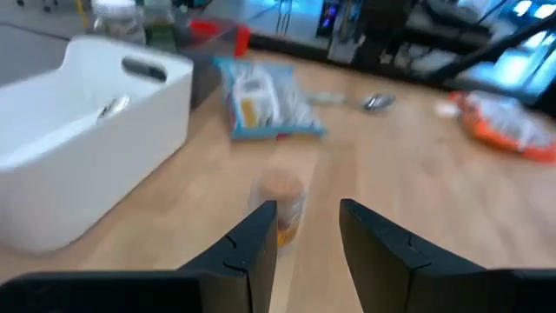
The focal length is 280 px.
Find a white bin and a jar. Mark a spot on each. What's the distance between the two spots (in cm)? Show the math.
White bin: pixel (78, 157), depth ≈ 17.5 cm
Jar: pixel (279, 186), depth ≈ 19.3 cm
Gap in the image plane ≈ 12.8 cm
Depth gap = 19.3 − 17.5 = 1.8 cm
Total distance = √(gap in the image plane² + depth gap²) = √(12.8² + 1.8²) = 12.9 cm
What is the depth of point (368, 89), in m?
0.516
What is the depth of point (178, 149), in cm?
30.2
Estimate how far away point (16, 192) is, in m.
0.149
